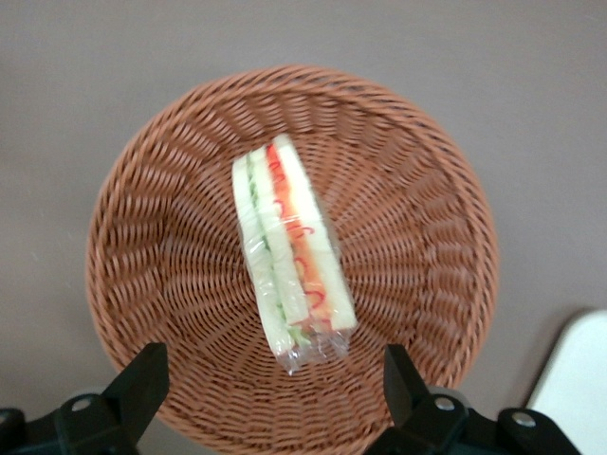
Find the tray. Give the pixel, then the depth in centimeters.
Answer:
(579, 379), 33.3 centimeters

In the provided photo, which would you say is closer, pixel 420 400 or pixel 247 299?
pixel 420 400

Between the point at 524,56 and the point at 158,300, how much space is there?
0.359 m

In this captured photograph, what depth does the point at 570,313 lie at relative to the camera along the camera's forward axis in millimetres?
327

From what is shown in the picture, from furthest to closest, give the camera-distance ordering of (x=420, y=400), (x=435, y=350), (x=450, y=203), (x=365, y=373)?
(x=365, y=373) → (x=435, y=350) → (x=450, y=203) → (x=420, y=400)

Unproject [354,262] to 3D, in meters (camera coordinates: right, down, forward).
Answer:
(0.039, 0.024, 0.300)

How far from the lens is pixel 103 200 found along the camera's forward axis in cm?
25.2

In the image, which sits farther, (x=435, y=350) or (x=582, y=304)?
(x=582, y=304)

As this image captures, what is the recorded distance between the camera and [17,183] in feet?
0.995

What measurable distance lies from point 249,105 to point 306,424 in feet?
0.832

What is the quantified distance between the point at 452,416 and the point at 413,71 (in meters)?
0.271

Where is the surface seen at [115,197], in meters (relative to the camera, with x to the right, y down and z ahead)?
(-0.131, -0.024, 0.251)

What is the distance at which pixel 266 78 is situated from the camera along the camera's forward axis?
243 mm

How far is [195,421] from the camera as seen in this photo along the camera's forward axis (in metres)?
0.284

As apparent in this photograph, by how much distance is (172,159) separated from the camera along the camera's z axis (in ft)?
0.876

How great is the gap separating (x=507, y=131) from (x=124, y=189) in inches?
11.86

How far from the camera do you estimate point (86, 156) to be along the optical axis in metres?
0.301

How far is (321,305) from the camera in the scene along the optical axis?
0.638ft

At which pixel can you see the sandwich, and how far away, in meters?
(289, 251), 0.211 meters
